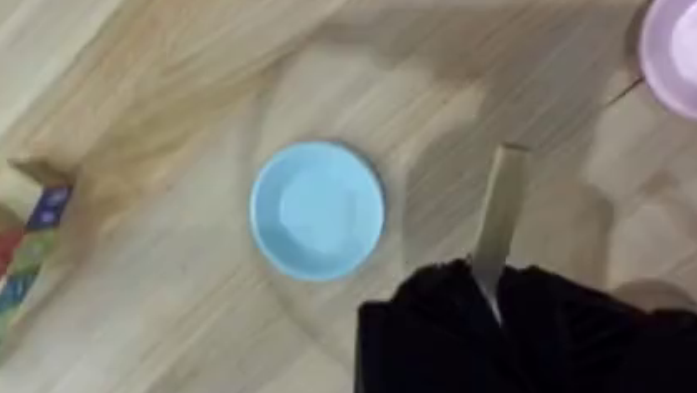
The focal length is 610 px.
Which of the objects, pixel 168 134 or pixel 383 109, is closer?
pixel 383 109

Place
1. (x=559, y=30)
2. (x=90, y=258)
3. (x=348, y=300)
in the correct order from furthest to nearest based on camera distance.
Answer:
(x=90, y=258), (x=348, y=300), (x=559, y=30)

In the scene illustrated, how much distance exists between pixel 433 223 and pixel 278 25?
0.145m

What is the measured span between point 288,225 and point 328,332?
7.0cm

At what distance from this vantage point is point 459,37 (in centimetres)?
33.9

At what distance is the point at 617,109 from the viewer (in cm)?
32.8

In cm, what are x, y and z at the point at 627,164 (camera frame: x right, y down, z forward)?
(15.1, -1.7, 32.9)

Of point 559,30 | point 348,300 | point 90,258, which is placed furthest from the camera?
point 90,258

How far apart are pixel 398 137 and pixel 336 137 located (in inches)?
1.41

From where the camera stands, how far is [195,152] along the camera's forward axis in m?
0.372

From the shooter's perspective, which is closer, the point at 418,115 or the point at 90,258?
the point at 418,115

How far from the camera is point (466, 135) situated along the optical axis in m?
0.343

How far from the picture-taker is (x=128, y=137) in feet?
1.241

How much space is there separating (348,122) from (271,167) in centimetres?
5.1

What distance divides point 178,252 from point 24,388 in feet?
0.506

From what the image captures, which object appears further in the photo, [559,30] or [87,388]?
[87,388]

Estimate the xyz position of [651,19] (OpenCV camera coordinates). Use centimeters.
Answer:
(15.2, -8.9, 31.1)

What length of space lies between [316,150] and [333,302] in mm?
92

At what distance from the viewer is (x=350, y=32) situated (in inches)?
13.73

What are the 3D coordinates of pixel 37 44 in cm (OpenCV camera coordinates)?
(-19.3, -9.4, 38.3)

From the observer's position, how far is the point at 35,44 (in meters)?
0.383

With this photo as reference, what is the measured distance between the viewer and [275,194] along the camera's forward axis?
0.359 metres

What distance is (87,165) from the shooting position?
0.385 metres
